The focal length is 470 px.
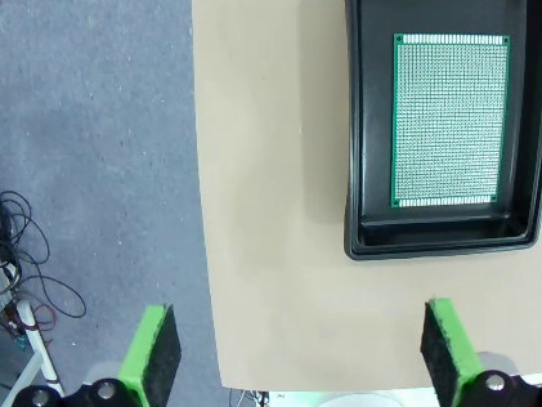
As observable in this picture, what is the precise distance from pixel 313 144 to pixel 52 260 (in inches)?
54.69

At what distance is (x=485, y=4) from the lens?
252mm

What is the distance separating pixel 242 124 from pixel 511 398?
0.244m

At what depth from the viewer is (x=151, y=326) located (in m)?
0.128

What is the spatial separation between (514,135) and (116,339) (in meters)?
1.553

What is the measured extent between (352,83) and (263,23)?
0.229 feet

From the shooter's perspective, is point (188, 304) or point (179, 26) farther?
point (188, 304)

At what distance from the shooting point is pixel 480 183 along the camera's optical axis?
30.5cm

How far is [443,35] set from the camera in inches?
10.43

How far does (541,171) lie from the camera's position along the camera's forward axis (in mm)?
270

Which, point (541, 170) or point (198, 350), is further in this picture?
point (198, 350)

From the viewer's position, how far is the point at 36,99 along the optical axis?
3.962 feet

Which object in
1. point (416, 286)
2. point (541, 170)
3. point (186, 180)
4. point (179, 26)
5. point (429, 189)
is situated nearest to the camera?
point (541, 170)

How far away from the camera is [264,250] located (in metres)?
0.340

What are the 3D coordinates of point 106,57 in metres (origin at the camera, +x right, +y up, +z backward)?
(-0.446, 0.383, -1.144)

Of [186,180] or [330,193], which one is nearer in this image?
[330,193]

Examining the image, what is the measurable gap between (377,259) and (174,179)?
1032 mm

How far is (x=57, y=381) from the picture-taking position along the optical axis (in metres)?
1.671

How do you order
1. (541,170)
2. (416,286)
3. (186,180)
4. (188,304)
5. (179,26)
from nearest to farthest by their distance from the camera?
(541,170)
(416,286)
(179,26)
(186,180)
(188,304)

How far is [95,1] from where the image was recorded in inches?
42.60

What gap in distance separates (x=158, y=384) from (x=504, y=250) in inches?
10.35

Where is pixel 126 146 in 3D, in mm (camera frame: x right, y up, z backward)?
(-403, 155, -1244)

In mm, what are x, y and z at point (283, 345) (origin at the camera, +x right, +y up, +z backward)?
(10, -120, -377)
